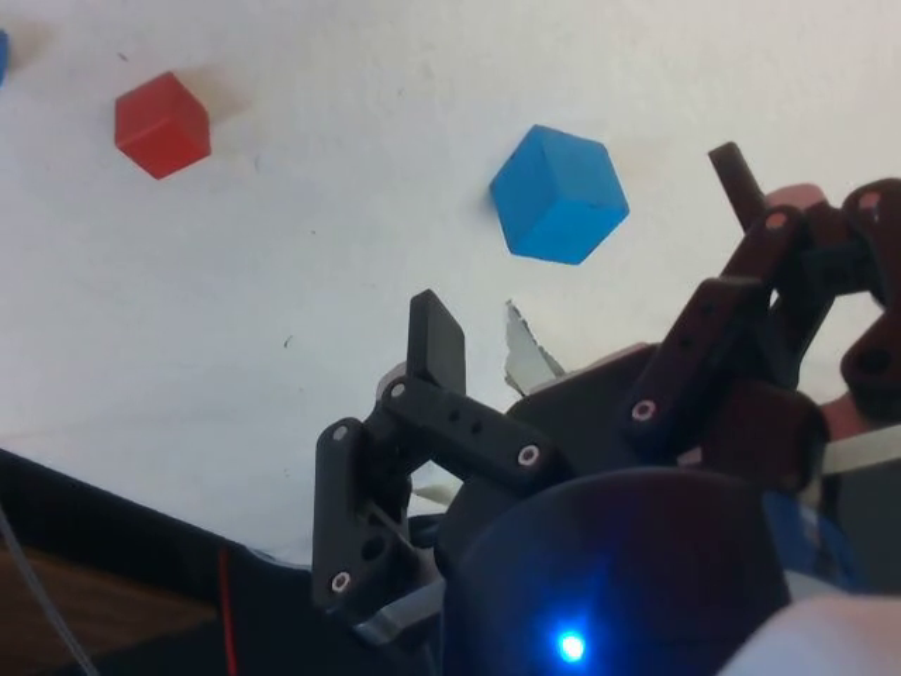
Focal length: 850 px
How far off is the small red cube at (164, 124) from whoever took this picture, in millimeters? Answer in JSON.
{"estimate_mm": 368}
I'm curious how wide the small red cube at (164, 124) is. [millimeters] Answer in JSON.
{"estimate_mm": 44}
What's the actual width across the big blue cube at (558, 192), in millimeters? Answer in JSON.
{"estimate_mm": 78}
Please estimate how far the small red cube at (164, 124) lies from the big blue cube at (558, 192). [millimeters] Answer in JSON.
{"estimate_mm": 189}
